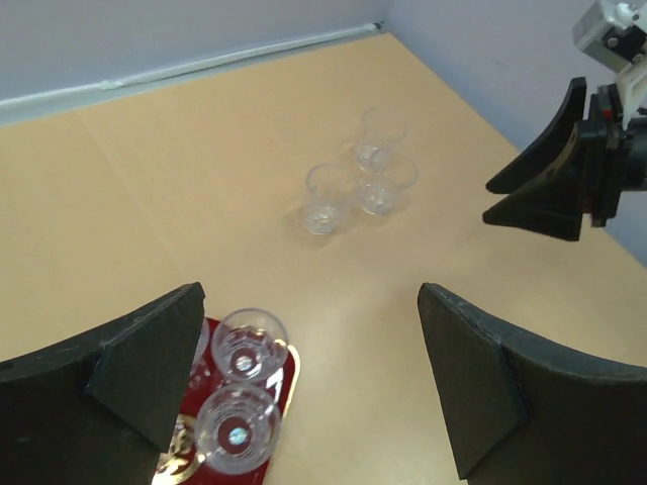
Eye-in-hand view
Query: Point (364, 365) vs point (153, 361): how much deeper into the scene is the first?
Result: It's 12.3in deeper.
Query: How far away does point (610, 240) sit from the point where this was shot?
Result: Close to 24.7in.
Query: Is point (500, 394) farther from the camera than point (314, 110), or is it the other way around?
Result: Point (314, 110).
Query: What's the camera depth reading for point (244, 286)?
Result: Roughly 16.9in from the viewpoint.
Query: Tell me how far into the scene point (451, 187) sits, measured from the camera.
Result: Approximately 23.5in.
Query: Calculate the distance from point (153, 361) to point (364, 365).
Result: It comes to 13.3in.
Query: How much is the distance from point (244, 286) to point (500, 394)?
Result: It comes to 14.5in.
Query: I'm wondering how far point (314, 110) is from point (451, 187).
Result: Around 9.4in, point to point.
